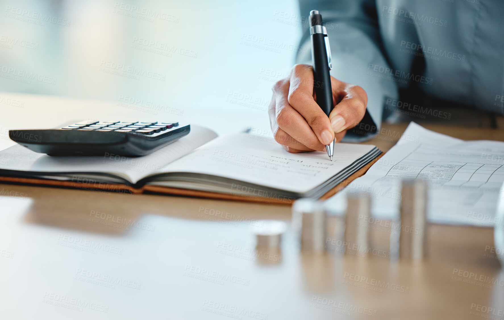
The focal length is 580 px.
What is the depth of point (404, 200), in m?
0.357
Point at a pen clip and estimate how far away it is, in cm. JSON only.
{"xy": [328, 52], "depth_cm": 54.0}
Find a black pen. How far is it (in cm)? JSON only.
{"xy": [322, 67], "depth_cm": 53.4}
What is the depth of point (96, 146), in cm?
47.6
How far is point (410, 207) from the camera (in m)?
0.355
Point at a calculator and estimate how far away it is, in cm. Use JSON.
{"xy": [102, 138], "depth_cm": 47.1}
